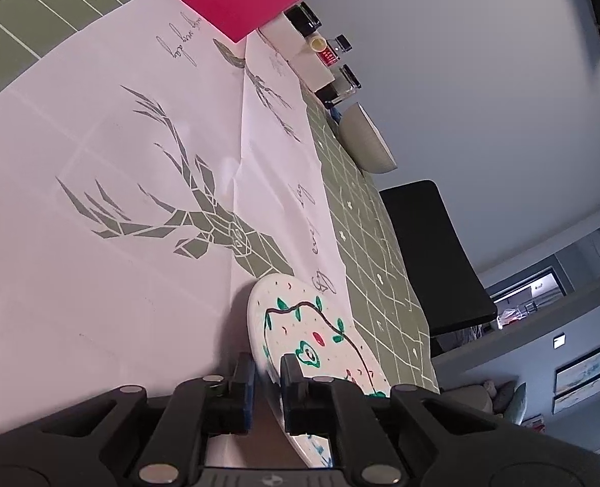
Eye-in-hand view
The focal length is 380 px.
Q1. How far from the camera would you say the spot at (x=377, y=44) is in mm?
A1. 792 mm

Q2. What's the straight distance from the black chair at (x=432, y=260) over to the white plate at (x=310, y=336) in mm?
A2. 550 mm

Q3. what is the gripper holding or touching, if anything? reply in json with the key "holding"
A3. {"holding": "white plate with a painted vine and flowers"}

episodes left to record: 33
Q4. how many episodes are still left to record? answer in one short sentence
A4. there are 33 episodes left to record.

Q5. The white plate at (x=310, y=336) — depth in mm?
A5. 219 mm

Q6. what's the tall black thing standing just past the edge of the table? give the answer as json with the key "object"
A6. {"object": "chair"}

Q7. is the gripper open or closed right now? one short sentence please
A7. it's partly open, with its jaws on either side of a thin edge.

